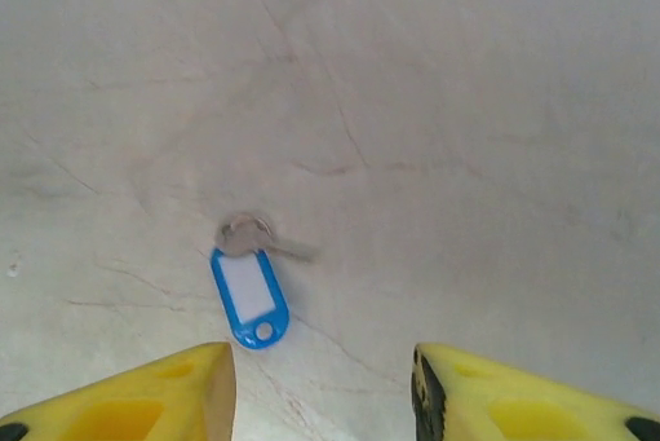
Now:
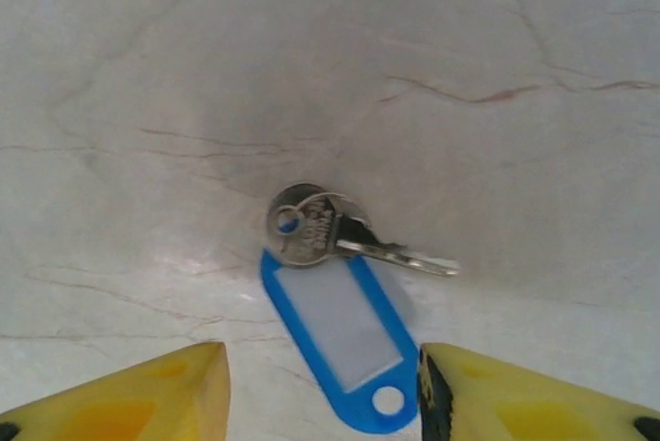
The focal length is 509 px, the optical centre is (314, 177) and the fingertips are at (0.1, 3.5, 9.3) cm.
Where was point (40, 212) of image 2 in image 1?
[112, 228]
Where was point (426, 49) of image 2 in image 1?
[304, 149]
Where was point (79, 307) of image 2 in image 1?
[116, 284]
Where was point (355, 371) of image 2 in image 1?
[249, 312]
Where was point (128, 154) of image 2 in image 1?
[160, 198]
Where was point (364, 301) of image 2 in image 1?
[262, 275]
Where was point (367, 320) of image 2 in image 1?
[261, 285]
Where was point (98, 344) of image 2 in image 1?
[121, 310]
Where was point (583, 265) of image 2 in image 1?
[387, 267]
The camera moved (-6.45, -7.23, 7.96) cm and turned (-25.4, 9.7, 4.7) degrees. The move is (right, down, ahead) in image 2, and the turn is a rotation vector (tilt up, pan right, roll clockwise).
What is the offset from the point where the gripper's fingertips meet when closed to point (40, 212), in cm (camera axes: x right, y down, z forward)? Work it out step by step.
Same point in image 1: (112, 228)
Lens distortion: small
Corrected for the turn = (112, 228) rotated by (25.4, -9.7, -4.7) degrees = (-15, 12)
Parallax in y = 12 − 212 = -200 px
Pixels from centre = 12 − 177 = -165 px
Depth = (focal length × move down − pixels from centre × move ahead) / parallax = (509 × (-7.23) − (-165) × 7.96) / (-200) = (-3680.07 − (-1313.4)) / (-200) = -2366.67 / (-200) = 11.8 cm
Right of the camera = (x − centre x) × depth / focal length = (40 − 314) × 11.8 / 509 = -6.4 cm
Down from the camera = (y − centre y) × depth / focal length = (212 − 177) × 11.8 / 509 = 0.8 cm
From the fingertips = (right, down, depth) − fingertips = (-6.4, 0.8, 11.8) − (0.1, 3.5, 9.3) = (-6.5, -2.7, 2.5) cm
Between the fingers? no
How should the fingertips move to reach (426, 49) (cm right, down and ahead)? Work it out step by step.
Same point in image 1: (304, 149)
Lens distortion: small
Corrected for the turn = (304, 149) rotated by (25.4, -9.7, -4.7) degrees = (195, -98)
Parallax in x = 195 − 426 = -231 px
Pixels from centre = 195 − 314 = -119 px
Depth = (focal length × move right − pixels from centre × move ahead) / parallax = (509 × (-6.45) − (-119) × 7.96) / (-231) = (-3283.05 − (-947.24)) / (-231) = -2335.81 / (-231) = 10.1 cm
Right of the camera = (x − centre x) × depth / focal length = (426 − 314) × 10.1 / 509 = 2.2 cm
Down from the camera = (y − centre y) × depth / focal length = (49 − 177) × 10.1 / 509 = -2.5 cm
From the fingertips = (right, down, depth) − fingertips = (2.2, -2.5, 10.1) − (0.1, 3.5, 9.3) = (2.1, -6.0, 0.8) cm
Between the fingers? no
